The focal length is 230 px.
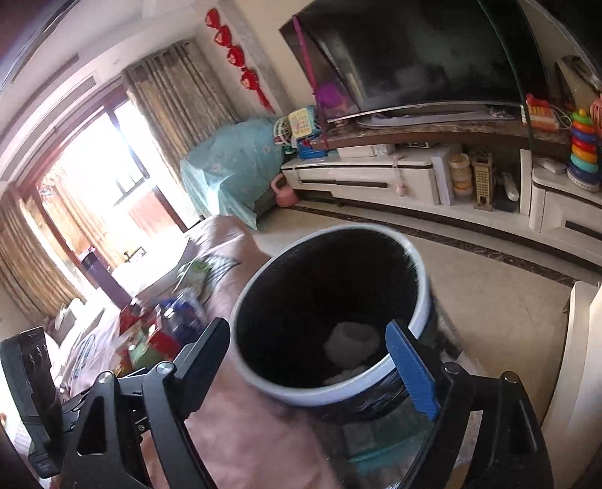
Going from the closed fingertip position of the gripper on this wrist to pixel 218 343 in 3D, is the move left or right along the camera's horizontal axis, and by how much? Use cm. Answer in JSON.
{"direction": "left", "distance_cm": 4.2}

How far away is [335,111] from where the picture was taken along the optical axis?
1181 millimetres

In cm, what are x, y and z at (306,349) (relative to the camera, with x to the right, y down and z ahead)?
(0.0, 12.2, 29.5)

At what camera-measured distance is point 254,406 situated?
173 millimetres

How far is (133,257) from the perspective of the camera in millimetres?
3081

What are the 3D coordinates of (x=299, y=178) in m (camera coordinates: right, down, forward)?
(-0.045, -0.557, 1.545)

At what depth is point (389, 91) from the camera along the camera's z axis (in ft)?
2.71

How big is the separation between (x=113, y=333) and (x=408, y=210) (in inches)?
49.54

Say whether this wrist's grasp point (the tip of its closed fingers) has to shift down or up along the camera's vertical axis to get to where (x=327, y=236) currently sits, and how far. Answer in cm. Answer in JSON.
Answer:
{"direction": "up", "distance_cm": 6.4}

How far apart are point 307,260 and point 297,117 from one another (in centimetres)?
138.1

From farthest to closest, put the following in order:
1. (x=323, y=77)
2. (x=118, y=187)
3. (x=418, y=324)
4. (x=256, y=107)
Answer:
(x=118, y=187), (x=256, y=107), (x=323, y=77), (x=418, y=324)

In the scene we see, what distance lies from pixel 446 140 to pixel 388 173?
330 millimetres

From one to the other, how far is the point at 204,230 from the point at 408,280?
578 mm

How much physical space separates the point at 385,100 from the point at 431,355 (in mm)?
1183

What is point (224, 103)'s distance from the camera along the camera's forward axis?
2.10 metres

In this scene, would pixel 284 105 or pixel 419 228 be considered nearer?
pixel 419 228

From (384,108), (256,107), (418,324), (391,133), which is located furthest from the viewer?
(256,107)

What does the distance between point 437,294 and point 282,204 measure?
138.3 cm

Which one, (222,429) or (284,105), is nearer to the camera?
(222,429)

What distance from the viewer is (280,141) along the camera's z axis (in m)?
1.56

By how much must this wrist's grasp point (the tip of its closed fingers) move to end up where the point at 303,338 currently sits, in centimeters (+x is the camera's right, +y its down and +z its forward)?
(-0.4, 7.4, 17.6)

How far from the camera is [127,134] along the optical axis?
5.655 feet

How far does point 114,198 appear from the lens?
8.856 ft

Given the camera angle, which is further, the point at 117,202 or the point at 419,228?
the point at 117,202

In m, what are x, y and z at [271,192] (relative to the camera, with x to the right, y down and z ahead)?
(-0.273, -0.519, 1.755)

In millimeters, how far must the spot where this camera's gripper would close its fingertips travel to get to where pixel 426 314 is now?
96

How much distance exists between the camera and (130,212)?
2.90 metres
